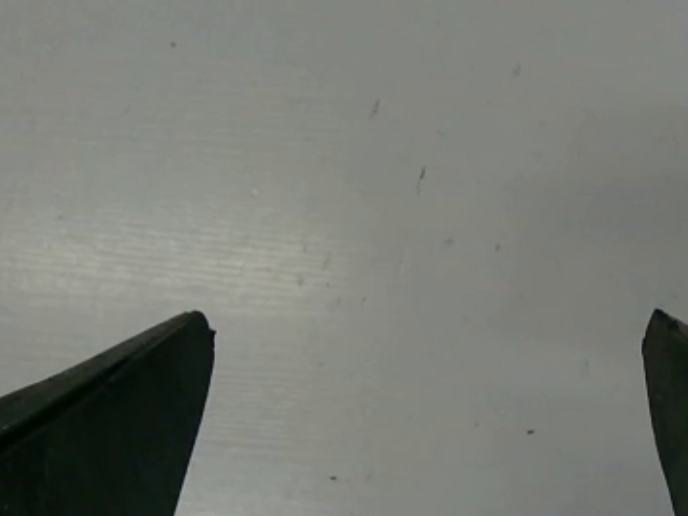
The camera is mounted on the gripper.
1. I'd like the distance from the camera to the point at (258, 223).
Roughly 33.0 centimeters.
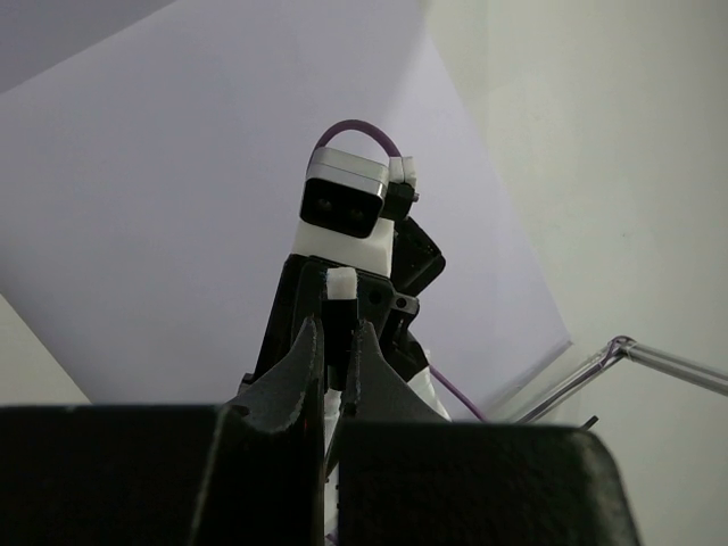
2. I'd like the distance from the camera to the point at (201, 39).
Roughly 76.3 centimeters.
